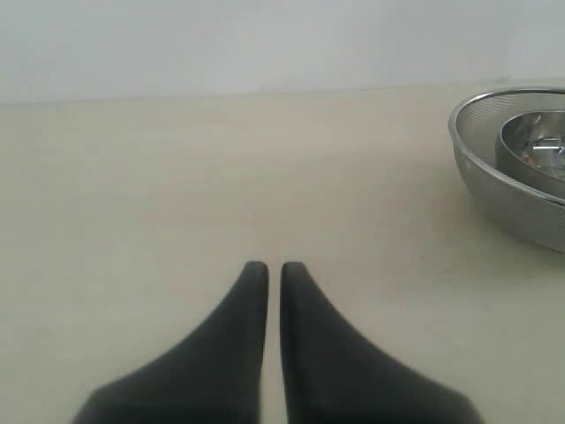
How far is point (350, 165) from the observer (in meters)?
0.48

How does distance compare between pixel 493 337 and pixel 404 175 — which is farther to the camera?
pixel 404 175

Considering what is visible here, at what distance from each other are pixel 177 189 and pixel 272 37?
29.2 cm

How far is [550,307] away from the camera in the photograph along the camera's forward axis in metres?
0.31

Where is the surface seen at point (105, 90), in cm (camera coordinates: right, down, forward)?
(-25.9, -15.1, 64.8)

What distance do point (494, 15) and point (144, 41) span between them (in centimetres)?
49.2

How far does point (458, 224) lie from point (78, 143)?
44.6 cm

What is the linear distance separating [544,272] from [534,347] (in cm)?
7.7

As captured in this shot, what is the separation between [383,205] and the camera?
0.42m

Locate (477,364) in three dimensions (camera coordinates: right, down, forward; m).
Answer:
(0.124, 0.108, 0.277)

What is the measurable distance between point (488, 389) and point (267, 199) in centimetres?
24.5

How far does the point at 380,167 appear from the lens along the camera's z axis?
472 millimetres

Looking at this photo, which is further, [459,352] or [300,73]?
[300,73]

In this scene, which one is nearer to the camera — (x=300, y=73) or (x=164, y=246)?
(x=164, y=246)

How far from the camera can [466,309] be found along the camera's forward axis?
1.026 feet

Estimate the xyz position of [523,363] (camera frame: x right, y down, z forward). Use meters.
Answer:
(0.153, 0.108, 0.276)

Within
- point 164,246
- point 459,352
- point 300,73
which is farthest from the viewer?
point 300,73

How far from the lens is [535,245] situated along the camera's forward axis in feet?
1.20

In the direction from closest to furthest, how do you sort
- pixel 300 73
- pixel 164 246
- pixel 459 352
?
pixel 459 352 < pixel 164 246 < pixel 300 73

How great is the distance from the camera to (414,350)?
28.6 cm

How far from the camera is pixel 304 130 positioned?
55.6 cm

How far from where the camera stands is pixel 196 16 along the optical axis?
0.60 metres

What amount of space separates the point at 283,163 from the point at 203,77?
0.798 feet
